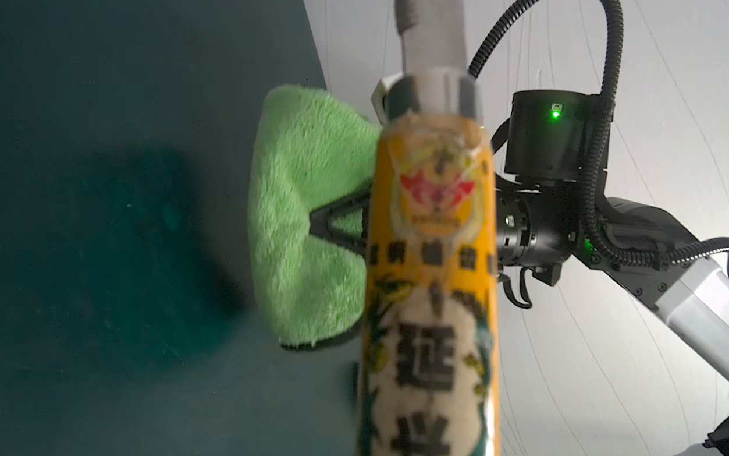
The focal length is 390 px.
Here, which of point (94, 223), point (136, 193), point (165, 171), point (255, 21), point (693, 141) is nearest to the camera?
point (94, 223)

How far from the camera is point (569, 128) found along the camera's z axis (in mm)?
268

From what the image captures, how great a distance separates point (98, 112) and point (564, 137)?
0.896 ft

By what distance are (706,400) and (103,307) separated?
0.815 m

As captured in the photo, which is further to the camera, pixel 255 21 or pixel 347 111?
pixel 255 21

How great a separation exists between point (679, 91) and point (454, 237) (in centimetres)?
67.5

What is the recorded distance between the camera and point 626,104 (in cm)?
54.1

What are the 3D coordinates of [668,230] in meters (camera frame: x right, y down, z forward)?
(0.226, 0.001, 0.262)

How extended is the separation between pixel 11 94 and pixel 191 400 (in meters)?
0.141

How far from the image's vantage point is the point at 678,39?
51.7 centimetres

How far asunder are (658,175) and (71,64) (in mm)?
671

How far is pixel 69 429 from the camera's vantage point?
0.501ft

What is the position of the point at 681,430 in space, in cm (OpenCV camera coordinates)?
(54.1, 32.2, 57.6)

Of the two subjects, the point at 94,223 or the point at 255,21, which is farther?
the point at 255,21

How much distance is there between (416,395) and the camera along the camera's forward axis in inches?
2.04

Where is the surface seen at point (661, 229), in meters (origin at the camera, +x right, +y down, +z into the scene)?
(0.220, 0.001, 0.262)

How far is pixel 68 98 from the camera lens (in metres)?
0.188

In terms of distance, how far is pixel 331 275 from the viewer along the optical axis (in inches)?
9.54

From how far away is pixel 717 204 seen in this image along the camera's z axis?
530 mm

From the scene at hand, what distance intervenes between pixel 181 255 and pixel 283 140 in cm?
8.1

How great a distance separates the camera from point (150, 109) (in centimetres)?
23.4

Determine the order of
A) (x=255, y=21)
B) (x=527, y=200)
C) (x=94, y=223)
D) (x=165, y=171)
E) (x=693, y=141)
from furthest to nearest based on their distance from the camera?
(x=693, y=141)
(x=255, y=21)
(x=527, y=200)
(x=165, y=171)
(x=94, y=223)

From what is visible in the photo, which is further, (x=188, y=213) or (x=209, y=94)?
(x=209, y=94)
